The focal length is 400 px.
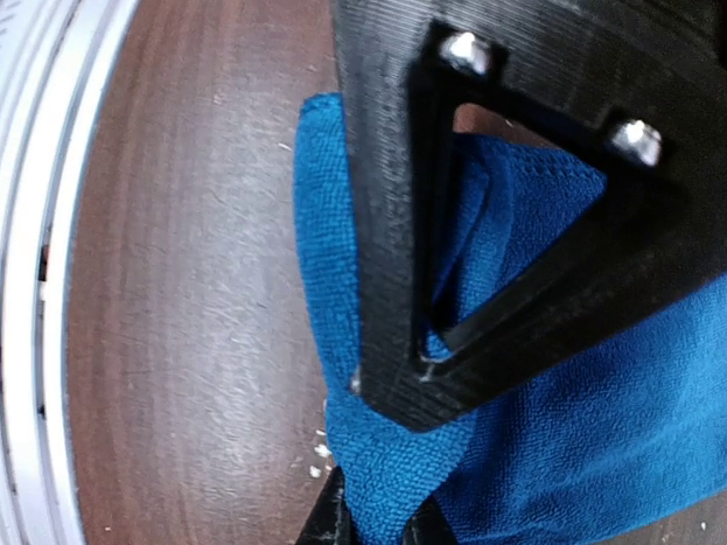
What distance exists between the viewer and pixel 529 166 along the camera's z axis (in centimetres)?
11.0

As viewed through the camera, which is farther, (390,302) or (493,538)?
(493,538)

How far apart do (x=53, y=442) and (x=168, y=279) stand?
9.2cm

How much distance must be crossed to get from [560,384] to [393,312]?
7.5 centimetres

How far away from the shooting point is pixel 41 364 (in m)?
0.120

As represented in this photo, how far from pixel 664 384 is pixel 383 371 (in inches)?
4.23

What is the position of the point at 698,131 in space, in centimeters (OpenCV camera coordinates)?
(3.5, -1.5, 2.9)

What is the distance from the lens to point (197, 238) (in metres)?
0.123

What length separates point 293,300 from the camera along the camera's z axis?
12.0 cm

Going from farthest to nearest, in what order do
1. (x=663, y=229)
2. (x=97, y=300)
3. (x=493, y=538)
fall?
(x=97, y=300)
(x=493, y=538)
(x=663, y=229)

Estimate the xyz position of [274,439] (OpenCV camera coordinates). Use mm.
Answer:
(-28, 53, 117)

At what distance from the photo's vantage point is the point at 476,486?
102mm

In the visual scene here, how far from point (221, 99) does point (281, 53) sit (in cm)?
2.8

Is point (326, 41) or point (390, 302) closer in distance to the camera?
point (390, 302)

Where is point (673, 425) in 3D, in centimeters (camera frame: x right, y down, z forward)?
(11.1, 5.5, 10.4)

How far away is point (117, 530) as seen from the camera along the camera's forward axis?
114mm

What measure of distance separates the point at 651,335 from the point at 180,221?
163mm

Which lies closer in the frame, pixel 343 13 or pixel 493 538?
pixel 343 13

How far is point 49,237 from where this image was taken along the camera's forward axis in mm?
125

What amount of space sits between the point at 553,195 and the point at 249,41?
12.2 centimetres

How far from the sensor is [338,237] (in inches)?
2.90

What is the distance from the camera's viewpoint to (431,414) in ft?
0.228

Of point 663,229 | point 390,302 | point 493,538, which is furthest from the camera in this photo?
point 493,538
